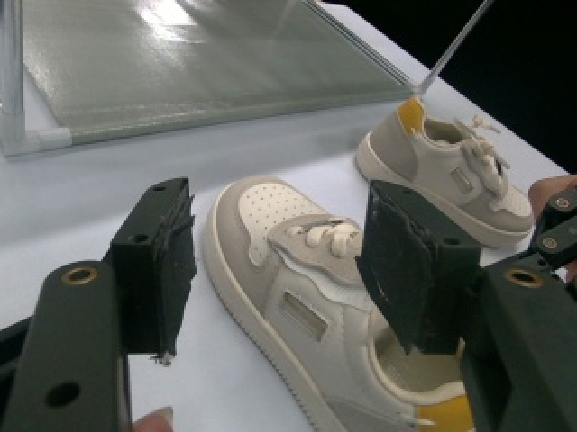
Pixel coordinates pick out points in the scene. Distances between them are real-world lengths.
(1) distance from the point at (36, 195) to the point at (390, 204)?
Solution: 179 millimeters
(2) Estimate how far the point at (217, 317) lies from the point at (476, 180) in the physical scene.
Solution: 241 millimeters
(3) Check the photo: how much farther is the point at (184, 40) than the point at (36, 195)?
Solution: 169 millimeters
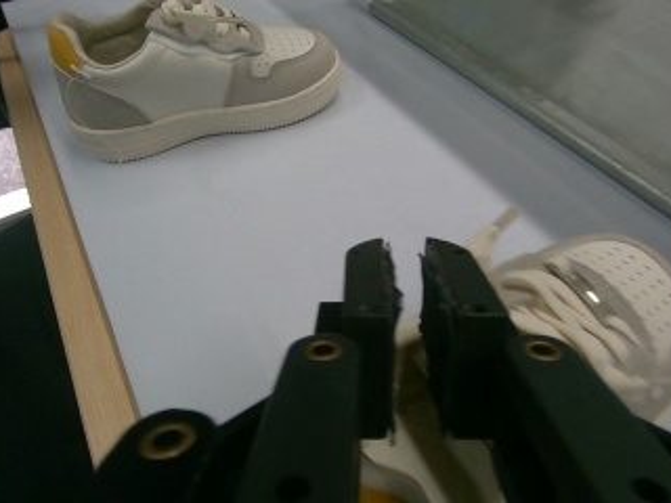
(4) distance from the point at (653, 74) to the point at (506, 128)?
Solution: 123 millimeters
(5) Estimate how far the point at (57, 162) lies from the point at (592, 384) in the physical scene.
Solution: 305 millimeters
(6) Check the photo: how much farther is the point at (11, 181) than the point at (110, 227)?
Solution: 1038 millimeters
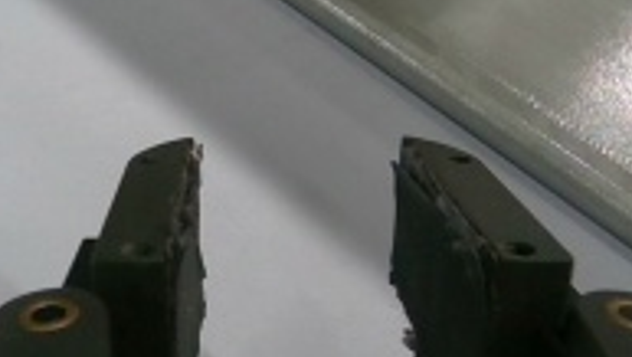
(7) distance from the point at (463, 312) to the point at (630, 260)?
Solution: 126 millimeters
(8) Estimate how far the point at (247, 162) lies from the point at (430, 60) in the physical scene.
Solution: 71 millimeters
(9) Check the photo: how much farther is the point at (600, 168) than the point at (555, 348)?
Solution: 134 millimeters
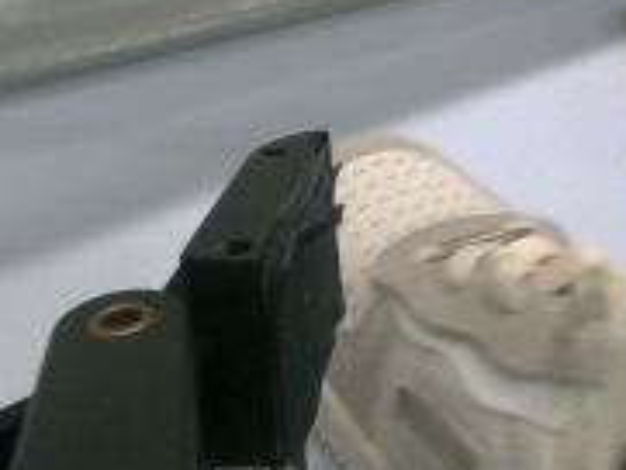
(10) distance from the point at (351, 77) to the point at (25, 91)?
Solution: 106 millimeters
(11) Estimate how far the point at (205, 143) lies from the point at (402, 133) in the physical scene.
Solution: 68 millimeters
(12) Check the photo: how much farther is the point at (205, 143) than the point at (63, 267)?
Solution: 36 millimeters
